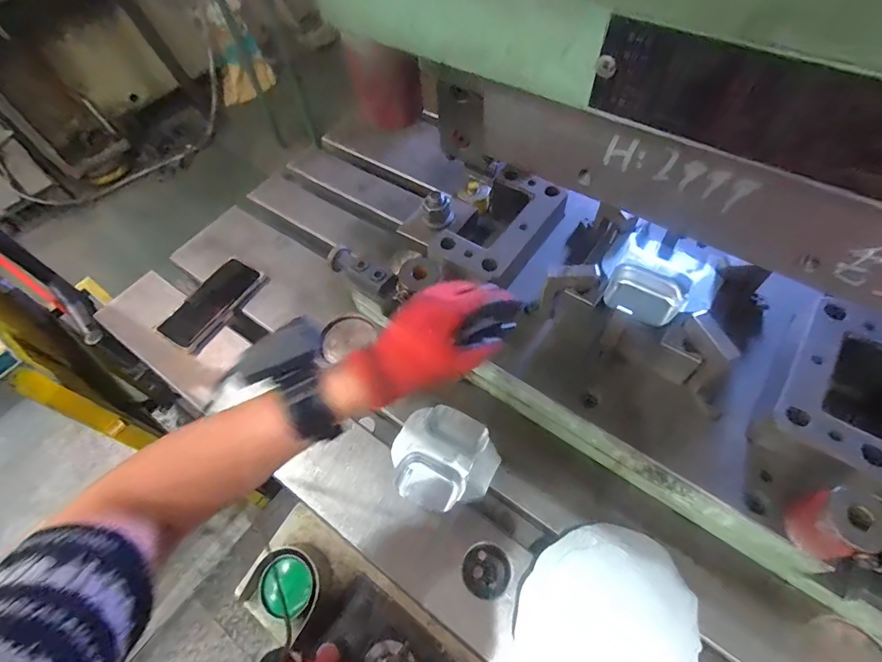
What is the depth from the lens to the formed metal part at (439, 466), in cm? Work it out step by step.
Edges: (395, 437), (490, 484)
True size parallel to the image plane ≈ 12.5 cm
Size in pixels = sqrt((490 - 395)^2 + (484 - 437)^2) = 106 px
Focal length ≈ 440 px
Depth = focal length * true size / size in pixels = 440 * 12.5 / 106 = 51.9 cm
